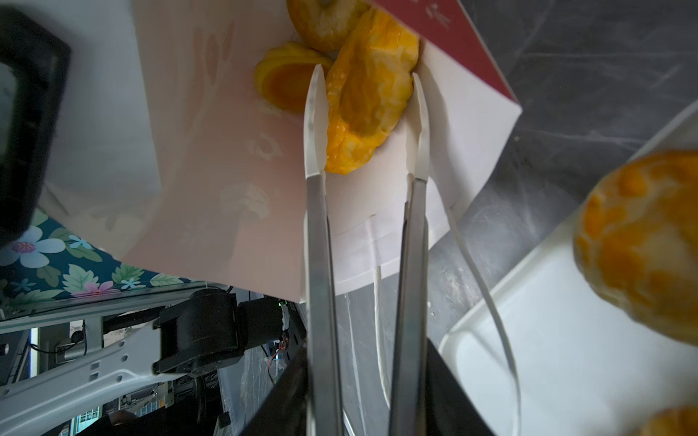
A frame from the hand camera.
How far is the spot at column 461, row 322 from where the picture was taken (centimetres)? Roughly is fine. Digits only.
17
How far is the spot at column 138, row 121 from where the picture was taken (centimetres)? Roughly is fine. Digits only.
11
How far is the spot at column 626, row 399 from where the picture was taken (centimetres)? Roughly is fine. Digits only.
11
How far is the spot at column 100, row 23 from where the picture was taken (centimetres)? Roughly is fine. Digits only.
9
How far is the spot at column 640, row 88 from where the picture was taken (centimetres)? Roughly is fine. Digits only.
11
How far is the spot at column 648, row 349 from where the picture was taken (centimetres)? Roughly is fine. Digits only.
11
